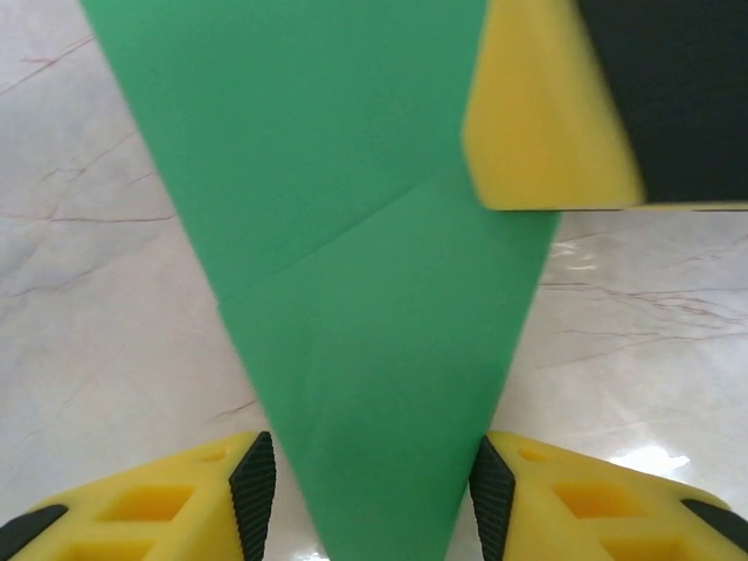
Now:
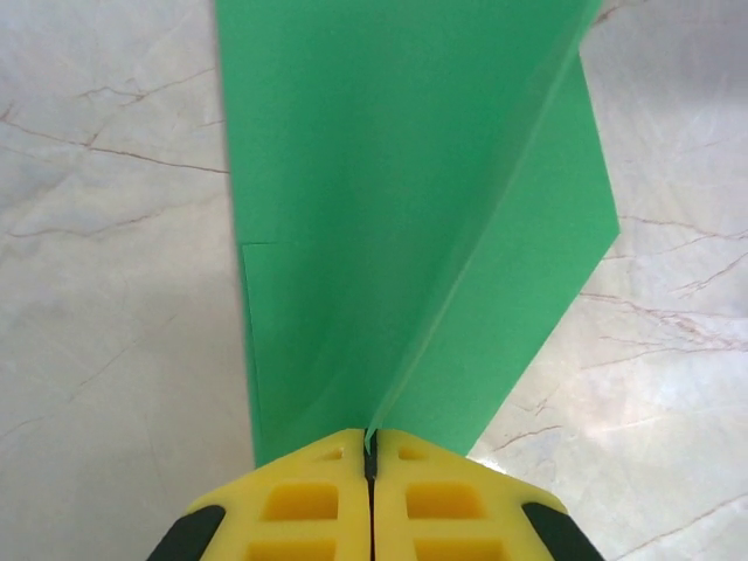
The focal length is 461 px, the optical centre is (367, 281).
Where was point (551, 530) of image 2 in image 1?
on the gripper
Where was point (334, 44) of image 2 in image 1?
[235, 80]
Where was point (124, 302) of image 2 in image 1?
[87, 338]
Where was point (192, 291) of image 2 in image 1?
[135, 324]
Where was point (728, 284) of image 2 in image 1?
out of view
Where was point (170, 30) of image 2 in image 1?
[98, 109]
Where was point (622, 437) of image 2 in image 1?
[599, 444]
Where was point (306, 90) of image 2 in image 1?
[213, 131]
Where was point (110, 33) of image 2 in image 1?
[56, 123]
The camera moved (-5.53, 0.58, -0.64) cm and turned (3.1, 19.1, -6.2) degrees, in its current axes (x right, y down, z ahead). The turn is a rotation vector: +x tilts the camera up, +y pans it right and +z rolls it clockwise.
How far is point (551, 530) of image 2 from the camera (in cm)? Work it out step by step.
In image 1: it moves with the camera, so can't triangulate
Depth ~ 5.6 cm
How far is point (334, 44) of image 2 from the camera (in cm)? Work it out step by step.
In image 1: (235, 80)
Lens distortion: small
Without the rotation = (235, 80) rotated by (-3.1, -19.1, 6.2) degrees = (76, 56)
Shift in x = 76 - 334 = -258 px
Pixels from centre = 76 - 367 = -291 px
Depth = (focal length * move right - pixels from centre * move ahead) / shift = (461 * (-5.53) - (-291) * (-0.64)) / (-258) = (-2549.33 - 186.24) / (-258) = -2735.57 / (-258) = 10.6 cm
